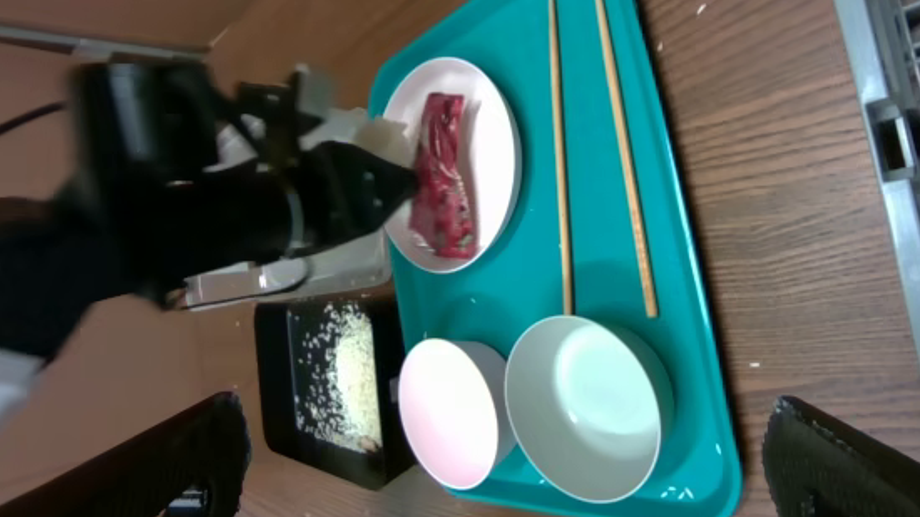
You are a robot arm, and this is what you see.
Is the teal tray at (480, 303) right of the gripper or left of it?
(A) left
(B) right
A
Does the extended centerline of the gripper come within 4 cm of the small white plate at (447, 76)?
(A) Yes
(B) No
B
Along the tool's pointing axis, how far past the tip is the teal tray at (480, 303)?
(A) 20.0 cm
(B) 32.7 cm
B
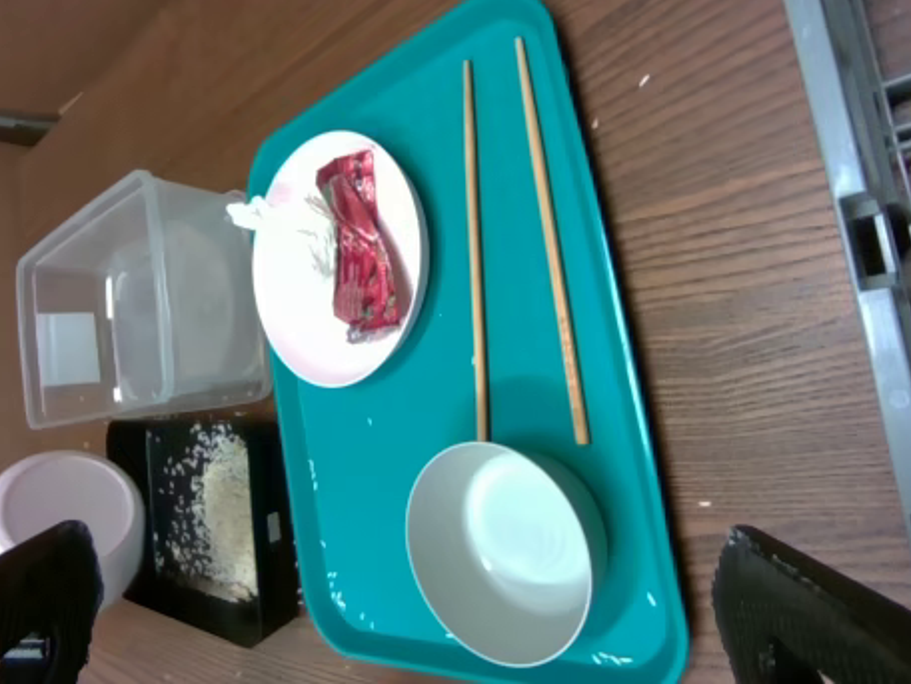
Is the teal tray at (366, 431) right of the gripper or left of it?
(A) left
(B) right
A
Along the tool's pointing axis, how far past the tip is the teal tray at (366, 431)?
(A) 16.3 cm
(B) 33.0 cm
B
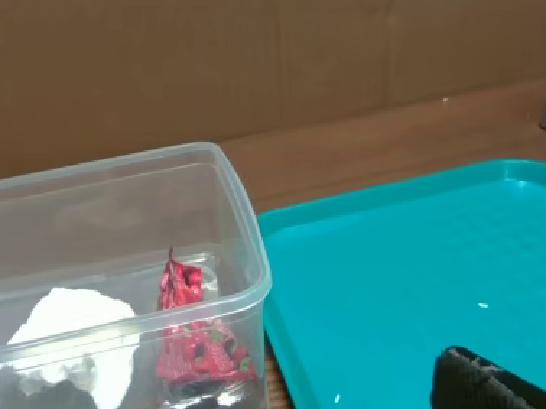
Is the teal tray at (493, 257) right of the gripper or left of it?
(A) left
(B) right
B
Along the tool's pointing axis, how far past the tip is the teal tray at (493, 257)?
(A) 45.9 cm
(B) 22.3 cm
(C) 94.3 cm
B
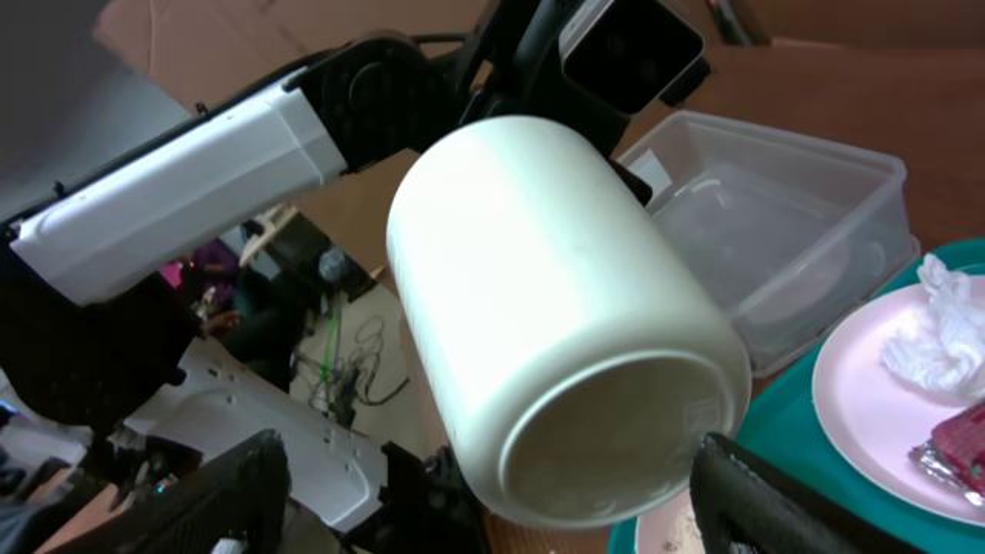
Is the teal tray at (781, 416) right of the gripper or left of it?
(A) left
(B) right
B
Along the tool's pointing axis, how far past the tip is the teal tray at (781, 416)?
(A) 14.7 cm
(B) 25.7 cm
B
